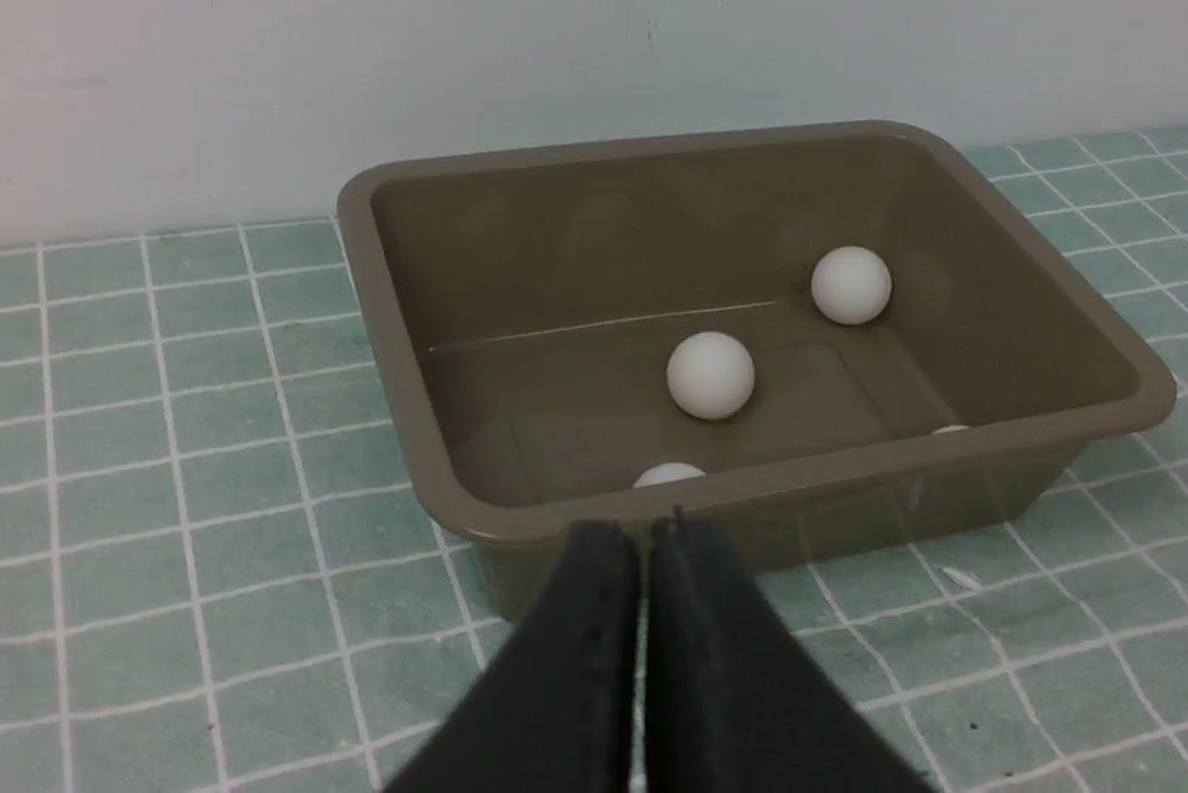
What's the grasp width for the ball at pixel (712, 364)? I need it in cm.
Around 3.8 cm, I'd say.
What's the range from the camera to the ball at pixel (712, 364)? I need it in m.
Around 0.567 m.
